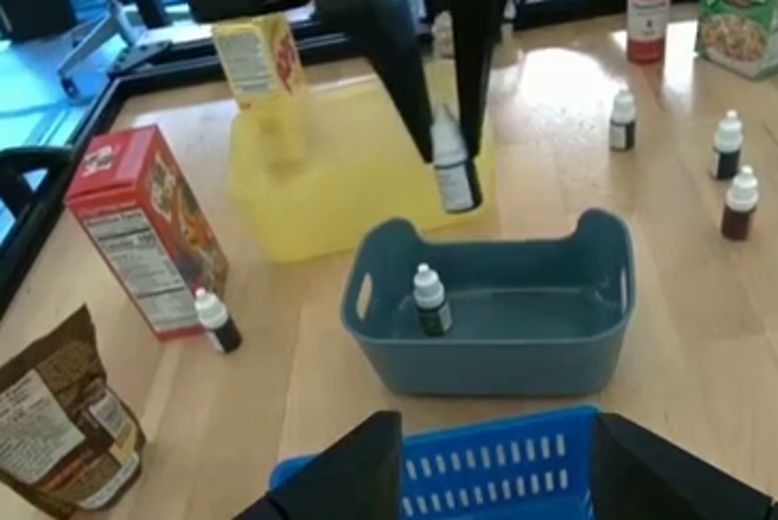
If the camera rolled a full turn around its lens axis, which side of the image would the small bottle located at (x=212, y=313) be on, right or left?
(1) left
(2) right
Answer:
1
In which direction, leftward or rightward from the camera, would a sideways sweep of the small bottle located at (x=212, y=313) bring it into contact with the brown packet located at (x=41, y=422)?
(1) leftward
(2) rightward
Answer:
1
